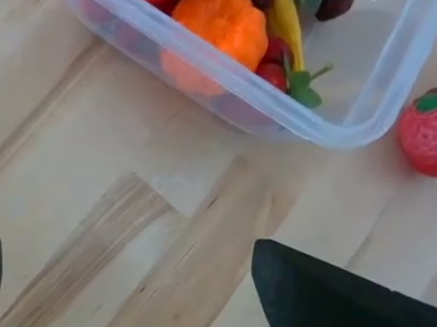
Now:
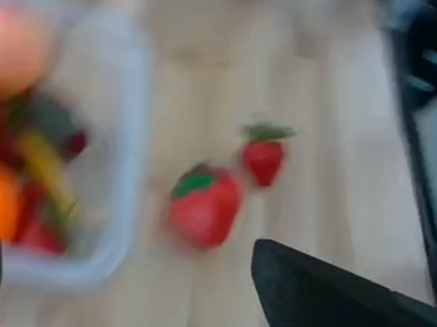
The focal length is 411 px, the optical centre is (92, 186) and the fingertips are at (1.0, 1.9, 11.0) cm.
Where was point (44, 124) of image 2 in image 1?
out of view
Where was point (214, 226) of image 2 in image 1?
out of view
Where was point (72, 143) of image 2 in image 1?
[325, 8]
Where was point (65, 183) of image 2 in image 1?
[300, 49]
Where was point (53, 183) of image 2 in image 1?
[296, 44]
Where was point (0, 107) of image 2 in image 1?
out of view
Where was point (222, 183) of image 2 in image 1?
out of view
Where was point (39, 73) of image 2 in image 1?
out of view
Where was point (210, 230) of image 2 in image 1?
out of view
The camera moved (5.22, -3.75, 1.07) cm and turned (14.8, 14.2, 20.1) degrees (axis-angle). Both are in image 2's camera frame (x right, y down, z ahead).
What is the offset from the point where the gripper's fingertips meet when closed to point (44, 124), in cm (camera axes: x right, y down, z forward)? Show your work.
In image 1: out of view, so can't triangulate
Depth: about 25.8 cm
Right of the camera = (x - centre x) * depth / focal length = (44 - 92) * 25.8 / 411 = -3.0 cm
Down from the camera = (y - centre y) * depth / focal length = (124 - 186) * 25.8 / 411 = -3.9 cm
Offset = (right, down, depth) - fingertips = (-3.0, -3.9, 25.8) - (1.0, 1.9, 11.0) = (-4.0, -5.8, 14.8) cm
Would the fingertips close on that exact spot? no
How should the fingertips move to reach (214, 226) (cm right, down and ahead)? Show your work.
In image 1: out of view, so can't triangulate
Depth: about 25.0 cm
Right of the camera = (x - centre x) * depth / focal length = (214 - 92) * 25.0 / 411 = 7.4 cm
Down from the camera = (y - centre y) * depth / focal length = (226 - 186) * 25.0 / 411 = 2.4 cm
Offset = (right, down, depth) - fingertips = (7.4, 2.4, 25.0) - (1.0, 1.9, 11.0) = (6.4, 0.5, 14.0) cm
Would the fingertips close on that exact spot? no
